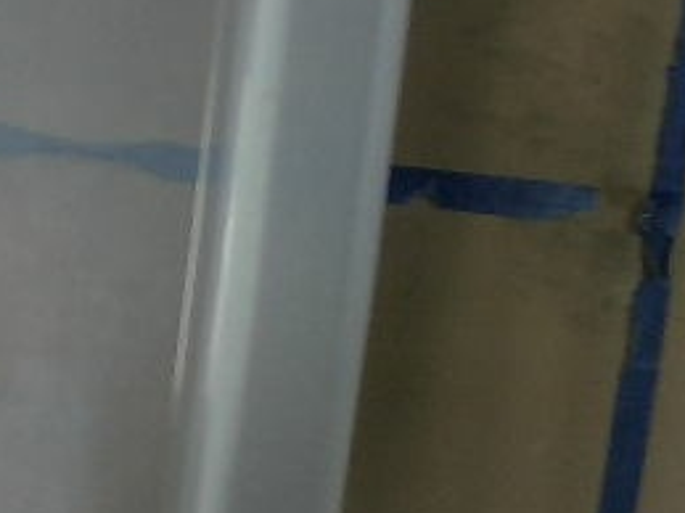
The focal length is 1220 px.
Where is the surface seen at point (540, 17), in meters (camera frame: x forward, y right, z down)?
(0.296, 0.049, -0.059)

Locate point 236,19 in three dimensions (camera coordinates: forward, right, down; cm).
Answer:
(29.7, -2.6, -5.8)

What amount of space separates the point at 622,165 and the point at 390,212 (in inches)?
2.36

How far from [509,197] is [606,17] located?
51mm

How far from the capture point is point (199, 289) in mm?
312

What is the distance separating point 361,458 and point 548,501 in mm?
51

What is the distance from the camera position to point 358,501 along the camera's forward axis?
1.071 feet

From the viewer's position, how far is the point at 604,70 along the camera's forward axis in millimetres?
298

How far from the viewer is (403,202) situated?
30.8 cm

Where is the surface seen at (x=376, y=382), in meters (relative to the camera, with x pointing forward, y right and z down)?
(0.319, 0.009, 0.032)

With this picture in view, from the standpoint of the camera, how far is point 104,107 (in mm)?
300

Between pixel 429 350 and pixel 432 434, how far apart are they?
23mm

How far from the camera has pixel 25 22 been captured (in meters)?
0.295

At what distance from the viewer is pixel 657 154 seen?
11.88 inches

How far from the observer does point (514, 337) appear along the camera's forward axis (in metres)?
0.314

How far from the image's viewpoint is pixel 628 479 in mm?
322
